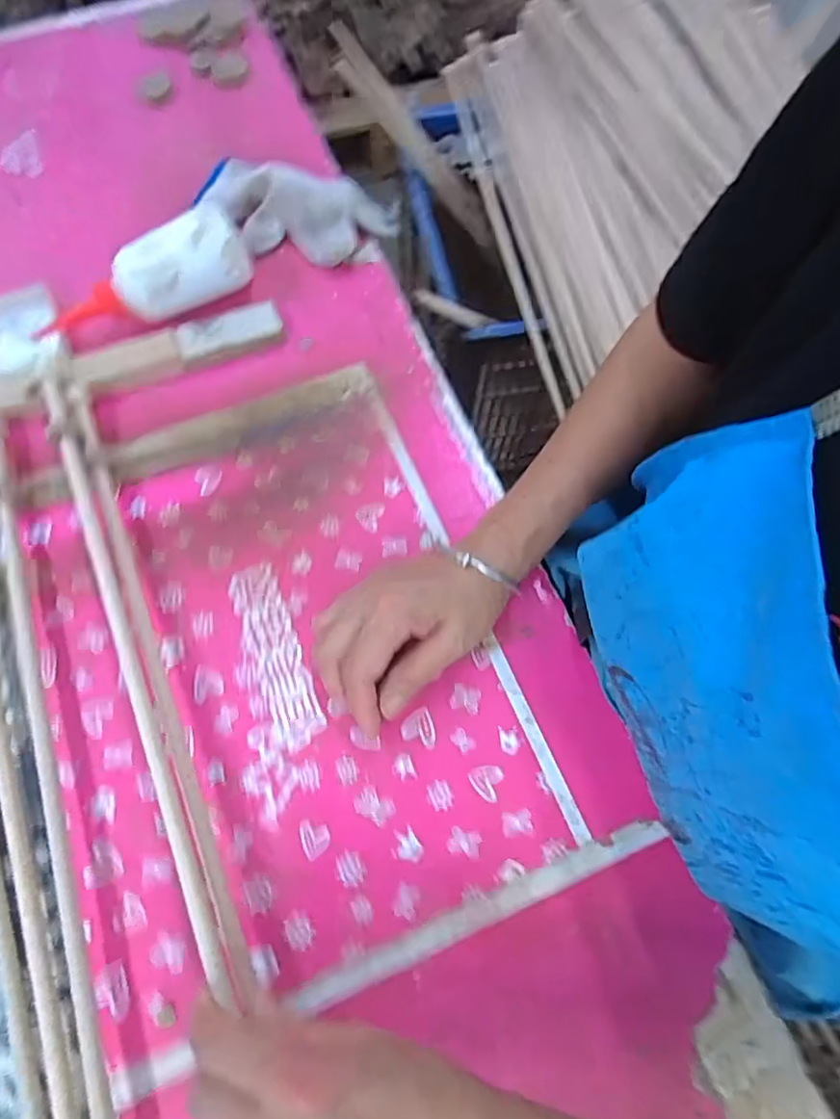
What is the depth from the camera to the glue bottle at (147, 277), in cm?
49.0
